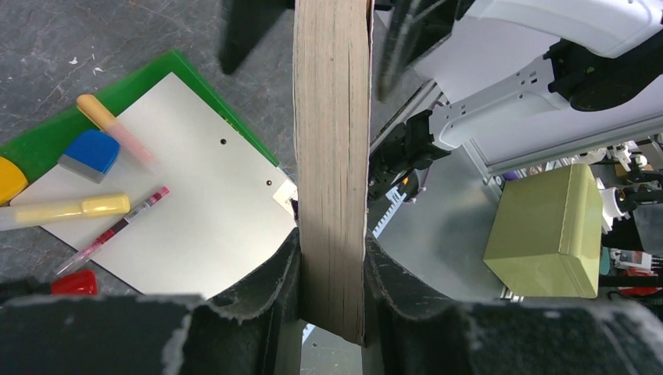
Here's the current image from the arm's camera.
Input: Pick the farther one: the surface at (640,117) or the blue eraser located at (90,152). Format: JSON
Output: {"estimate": "surface at (640,117)"}
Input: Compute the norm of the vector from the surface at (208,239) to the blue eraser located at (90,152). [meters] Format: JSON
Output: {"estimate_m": 0.167}
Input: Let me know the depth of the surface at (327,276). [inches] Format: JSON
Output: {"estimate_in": 4.4}
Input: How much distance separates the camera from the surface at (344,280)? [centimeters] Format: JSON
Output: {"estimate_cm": 11.0}
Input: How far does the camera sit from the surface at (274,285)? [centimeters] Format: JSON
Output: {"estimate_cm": 8.2}
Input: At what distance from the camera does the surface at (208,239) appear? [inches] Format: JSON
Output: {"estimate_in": 17.6}
